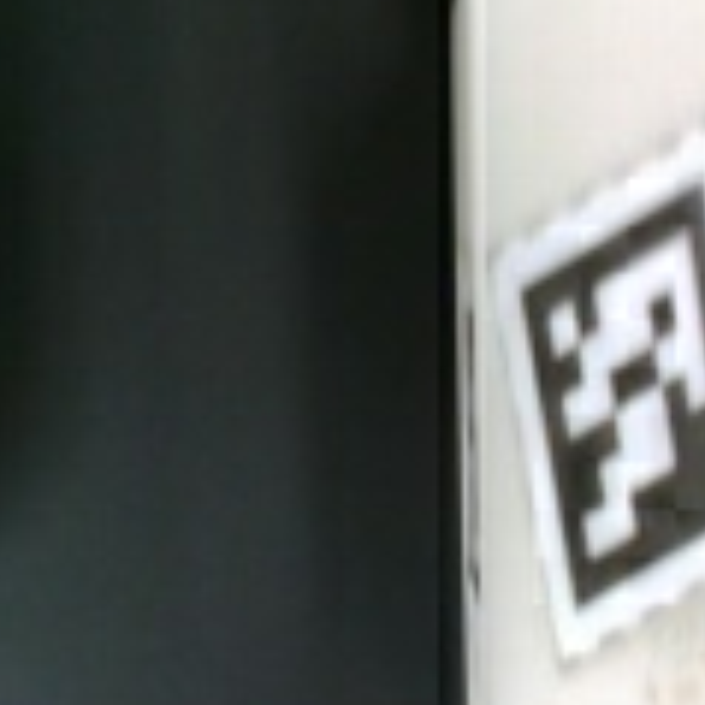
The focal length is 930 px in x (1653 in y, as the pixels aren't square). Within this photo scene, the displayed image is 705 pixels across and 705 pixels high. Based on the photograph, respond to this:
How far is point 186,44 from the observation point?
0.130 meters

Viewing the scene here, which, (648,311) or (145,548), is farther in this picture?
(145,548)

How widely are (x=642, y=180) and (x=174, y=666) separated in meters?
0.076

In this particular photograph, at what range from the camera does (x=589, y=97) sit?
0.093 metres

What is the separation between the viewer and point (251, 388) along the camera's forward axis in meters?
0.131

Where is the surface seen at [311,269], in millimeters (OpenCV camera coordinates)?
(-6, -6, 130)

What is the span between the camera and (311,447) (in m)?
0.131

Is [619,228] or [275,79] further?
[275,79]

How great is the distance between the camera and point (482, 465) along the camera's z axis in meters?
0.096

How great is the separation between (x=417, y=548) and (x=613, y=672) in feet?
0.132

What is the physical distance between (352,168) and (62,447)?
45 mm

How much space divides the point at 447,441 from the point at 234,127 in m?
0.038

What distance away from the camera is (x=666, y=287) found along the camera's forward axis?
0.306 feet

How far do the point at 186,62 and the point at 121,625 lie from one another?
1.76 inches

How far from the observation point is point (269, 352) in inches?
5.16

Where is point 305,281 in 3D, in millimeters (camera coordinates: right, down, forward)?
(-6, -6, 131)

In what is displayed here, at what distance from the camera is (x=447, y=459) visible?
130mm

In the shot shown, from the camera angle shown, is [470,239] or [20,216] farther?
[20,216]

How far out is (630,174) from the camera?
93mm

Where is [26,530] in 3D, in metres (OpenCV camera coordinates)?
(-0.044, 0.014, 0.134)
